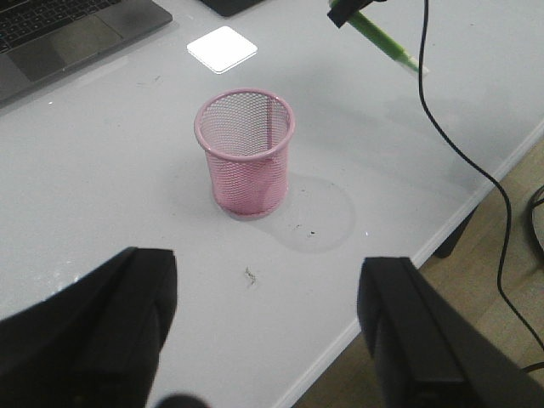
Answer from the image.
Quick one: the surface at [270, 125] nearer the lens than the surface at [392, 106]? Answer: Yes.
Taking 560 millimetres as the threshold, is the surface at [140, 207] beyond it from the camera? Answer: No.
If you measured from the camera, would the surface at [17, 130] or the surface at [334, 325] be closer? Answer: The surface at [334, 325].
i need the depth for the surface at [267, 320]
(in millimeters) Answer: 367 millimetres.
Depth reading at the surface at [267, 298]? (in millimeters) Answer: 378 millimetres.
